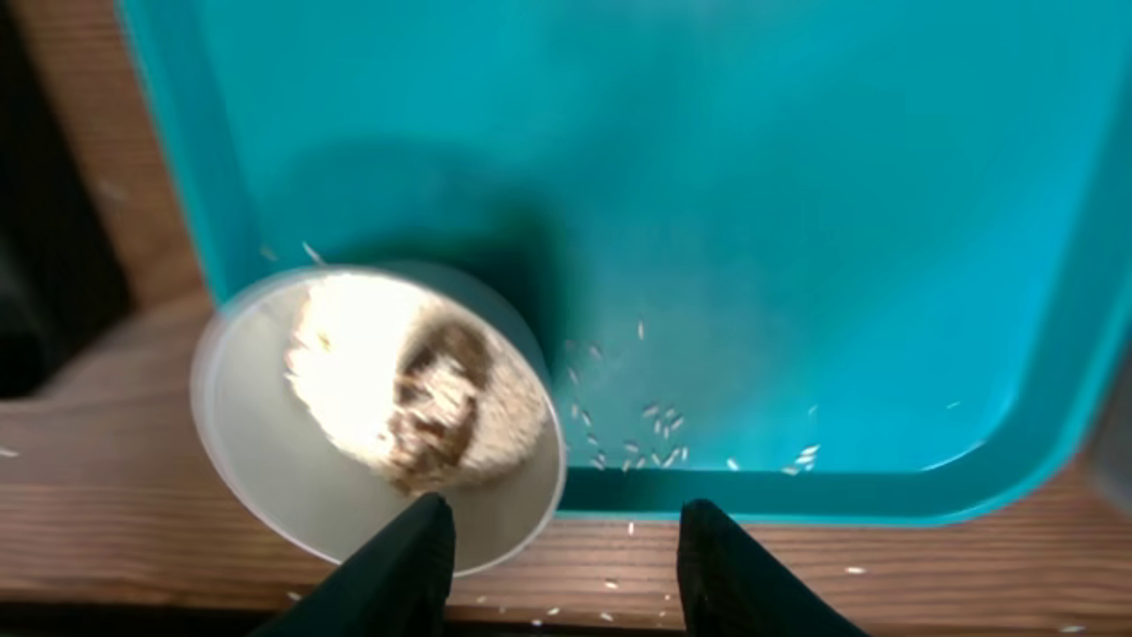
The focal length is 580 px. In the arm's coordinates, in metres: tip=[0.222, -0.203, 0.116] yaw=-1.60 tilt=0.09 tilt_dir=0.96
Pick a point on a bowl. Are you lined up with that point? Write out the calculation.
Bowl: at (308, 489)
Where the gripper would land: (591, 280)
Error right in the image ≈ -0.106 m
Error up in the image ≈ -0.078 m
Image right, in the arm's axes = (cos(yaw), sin(yaw)) = (cos(-1.60), sin(-1.60)) = (-0.029, -1.000)
Image up, in the arm's axes = (-sin(yaw), cos(yaw)) = (1.000, -0.029)
Move = error right × image right + error up × image up = -0.106 × (-0.029, -1.000) + (-0.078) × (1.000, -0.029) = (-0.075, 0.108) m
Target = tip + move = (0.222, -0.203) + (-0.075, 0.108) = (0.147, -0.095) m
Length of the move = √((-0.075)² + 0.108²) = 0.131 m
Lined up (within 0.02 m)? 0.131 ≥ 0.02, so no
